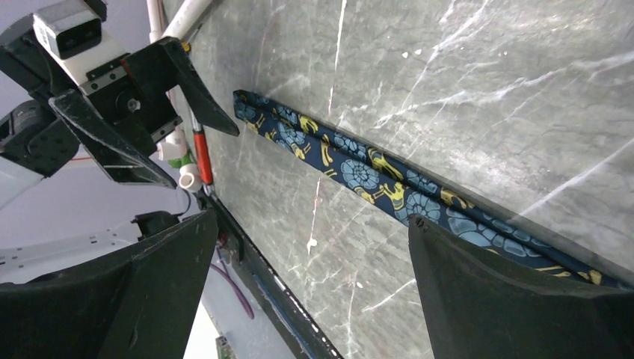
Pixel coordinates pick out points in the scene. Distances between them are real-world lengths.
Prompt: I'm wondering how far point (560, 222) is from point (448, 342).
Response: Around 12.0 centimetres.

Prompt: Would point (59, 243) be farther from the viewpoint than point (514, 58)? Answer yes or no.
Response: Yes.

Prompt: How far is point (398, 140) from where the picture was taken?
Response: Around 24.7 centimetres.

